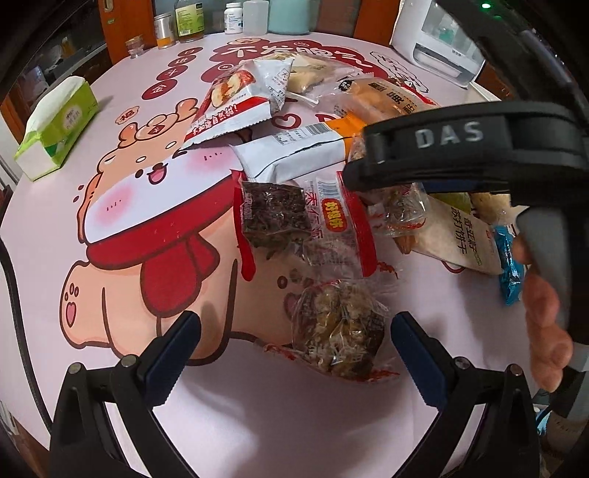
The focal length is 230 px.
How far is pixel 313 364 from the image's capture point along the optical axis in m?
0.088

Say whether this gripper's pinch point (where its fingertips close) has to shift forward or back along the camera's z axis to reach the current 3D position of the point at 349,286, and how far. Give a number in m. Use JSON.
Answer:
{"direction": "back", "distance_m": 0.018}

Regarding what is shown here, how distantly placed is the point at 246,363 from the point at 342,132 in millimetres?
183

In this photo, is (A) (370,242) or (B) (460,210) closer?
(A) (370,242)

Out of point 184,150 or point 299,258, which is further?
point 184,150

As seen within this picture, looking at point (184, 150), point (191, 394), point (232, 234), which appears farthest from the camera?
point (184, 150)

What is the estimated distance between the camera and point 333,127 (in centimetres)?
17.2

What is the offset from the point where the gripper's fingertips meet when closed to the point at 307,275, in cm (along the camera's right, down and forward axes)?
(0.9, -1.9, 0.7)

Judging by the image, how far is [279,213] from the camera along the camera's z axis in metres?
0.129

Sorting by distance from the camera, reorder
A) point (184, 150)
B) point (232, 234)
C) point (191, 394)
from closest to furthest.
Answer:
point (191, 394) < point (232, 234) < point (184, 150)

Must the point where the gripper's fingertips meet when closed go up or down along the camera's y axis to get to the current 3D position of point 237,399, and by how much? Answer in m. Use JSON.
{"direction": "down", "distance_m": 0.049}

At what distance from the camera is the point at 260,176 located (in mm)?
148

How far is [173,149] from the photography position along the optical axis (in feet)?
0.562

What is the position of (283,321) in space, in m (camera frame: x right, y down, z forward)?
(-0.005, 0.041, 0.125)

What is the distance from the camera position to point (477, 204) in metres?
0.180

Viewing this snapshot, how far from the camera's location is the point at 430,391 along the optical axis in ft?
0.197

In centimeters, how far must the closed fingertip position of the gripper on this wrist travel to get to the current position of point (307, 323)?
3.1

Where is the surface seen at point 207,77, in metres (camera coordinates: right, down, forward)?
(-0.122, -0.246, 0.237)

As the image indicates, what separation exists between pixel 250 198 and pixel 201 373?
0.106 m

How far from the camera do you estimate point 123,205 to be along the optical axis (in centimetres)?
14.5

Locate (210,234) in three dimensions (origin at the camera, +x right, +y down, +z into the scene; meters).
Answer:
(-0.055, -0.010, 0.142)

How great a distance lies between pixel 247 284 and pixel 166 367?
7.0 cm

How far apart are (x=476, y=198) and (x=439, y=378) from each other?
0.219 m

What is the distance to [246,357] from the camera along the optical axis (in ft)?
0.376

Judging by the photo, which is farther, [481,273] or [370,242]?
[481,273]

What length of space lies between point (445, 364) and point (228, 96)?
209mm

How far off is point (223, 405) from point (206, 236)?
0.105 meters
